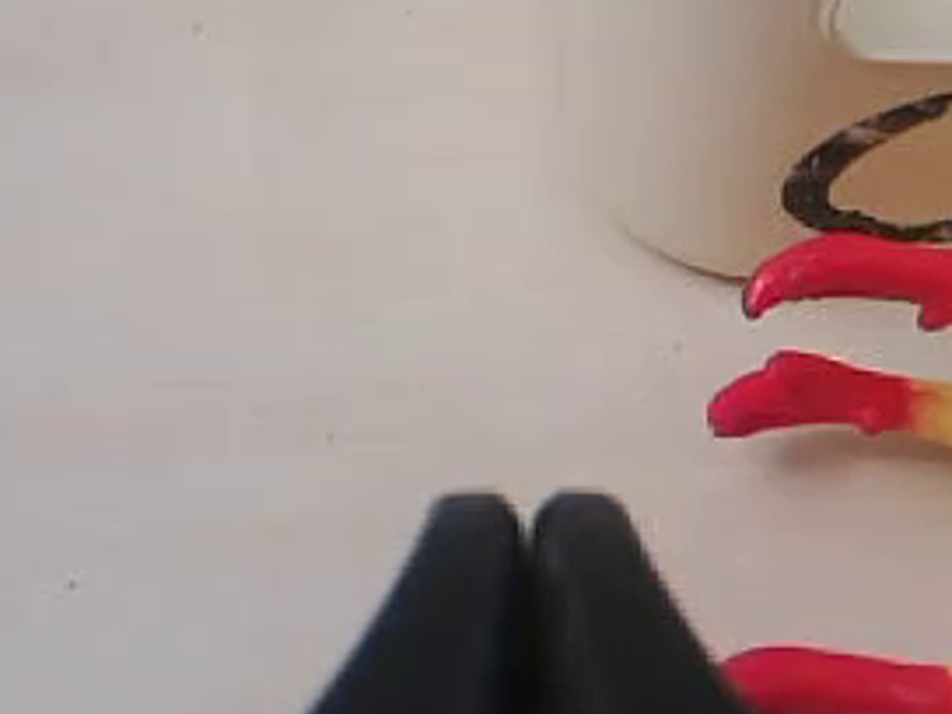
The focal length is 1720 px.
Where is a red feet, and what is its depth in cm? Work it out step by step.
Position in the image: (803, 390)
Edges: (718, 395), (921, 389)
Span in pixels = √((921 - 718)² + (395 - 389)²) = 203 px
Physical span ≈ 4.3 cm
Distance from the camera = focal length · physical span / span in pixels = 1720 · 4.3 / 203 = 36.4 cm
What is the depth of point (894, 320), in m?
0.40
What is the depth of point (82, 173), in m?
0.42
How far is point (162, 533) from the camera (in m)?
0.36
